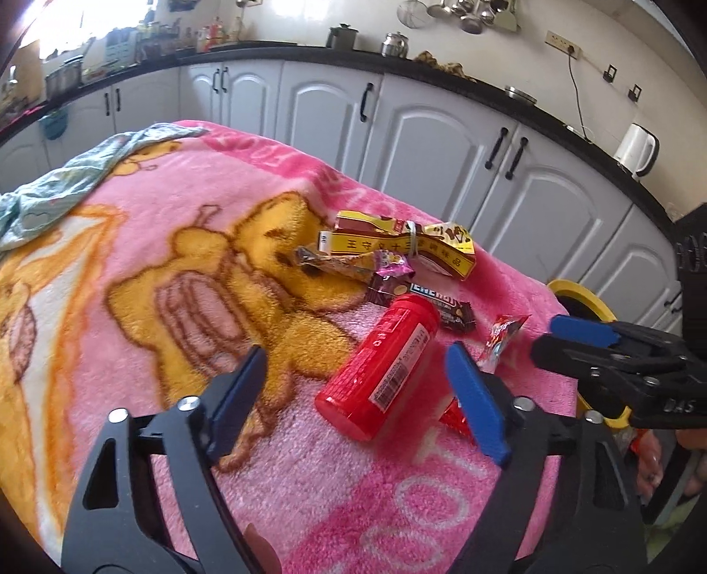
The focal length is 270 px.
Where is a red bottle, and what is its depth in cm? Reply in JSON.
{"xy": [379, 366], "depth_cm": 12.7}
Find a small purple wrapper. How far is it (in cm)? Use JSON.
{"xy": [389, 267], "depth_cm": 19.6}
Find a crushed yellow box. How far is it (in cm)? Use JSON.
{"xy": [401, 248], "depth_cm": 21.6}
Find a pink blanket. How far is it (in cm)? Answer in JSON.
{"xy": [132, 247], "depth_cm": 17.9}
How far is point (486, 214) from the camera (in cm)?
70.4
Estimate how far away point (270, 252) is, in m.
0.197
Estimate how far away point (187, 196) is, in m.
0.241
